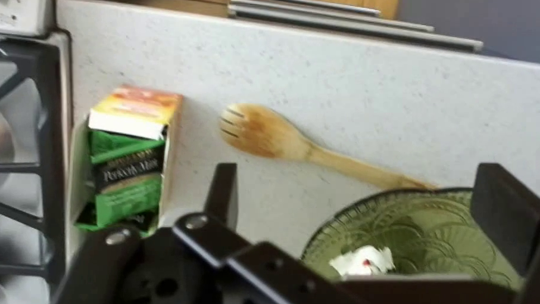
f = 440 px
Who is nearer to the camera, the box seen at (135, 107) or the surface at (339, 292)? Should be the surface at (339, 292).
the camera and the surface at (80, 168) more than 20 inches apart? No
How far away does the surface at (488, 257) sit from the point where this was shot? It's about 17.9 inches away.
